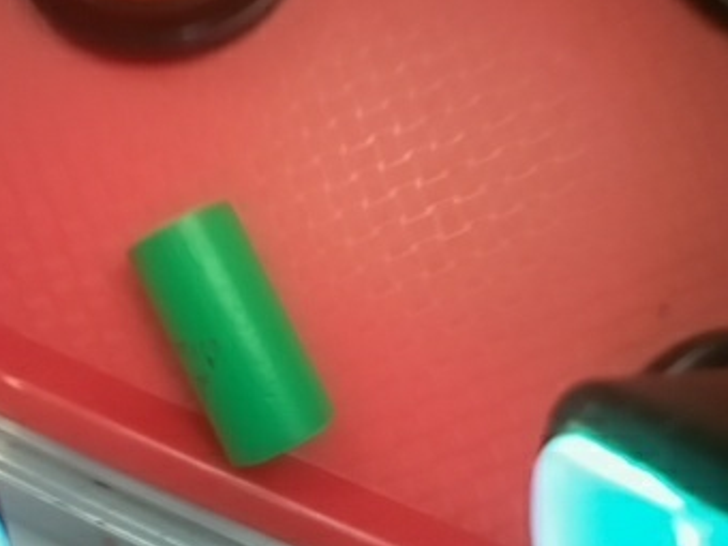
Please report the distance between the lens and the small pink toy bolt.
I don't see the small pink toy bolt anywhere in the frame.
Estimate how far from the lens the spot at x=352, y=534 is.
184 mm, roughly.
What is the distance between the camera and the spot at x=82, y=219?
Roughly 192 mm.
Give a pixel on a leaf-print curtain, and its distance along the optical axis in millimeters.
There isn't a leaf-print curtain in this view.
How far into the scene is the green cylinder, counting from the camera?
Around 173 mm.
